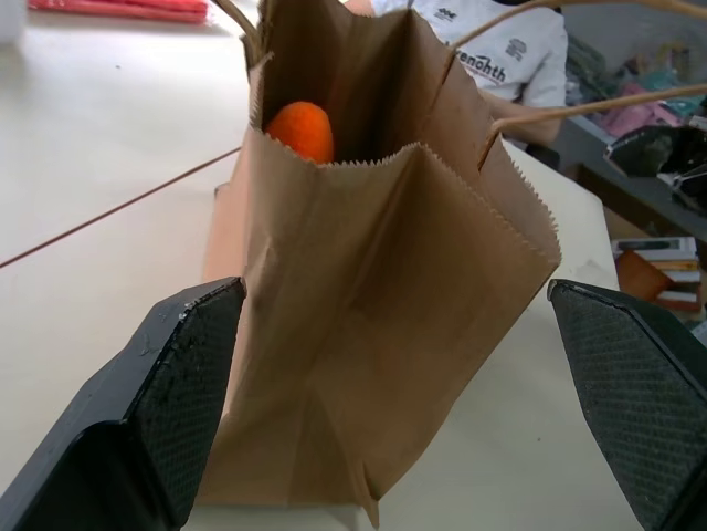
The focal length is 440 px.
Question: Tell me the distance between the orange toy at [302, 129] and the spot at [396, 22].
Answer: Around 7.5cm.

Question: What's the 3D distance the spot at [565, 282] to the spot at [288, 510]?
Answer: Around 14.0cm.

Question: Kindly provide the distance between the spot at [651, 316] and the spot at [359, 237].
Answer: Around 5.8cm.

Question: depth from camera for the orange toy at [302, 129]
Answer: Around 17.1cm.

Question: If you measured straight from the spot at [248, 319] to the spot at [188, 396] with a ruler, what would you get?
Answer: Around 3.4cm.

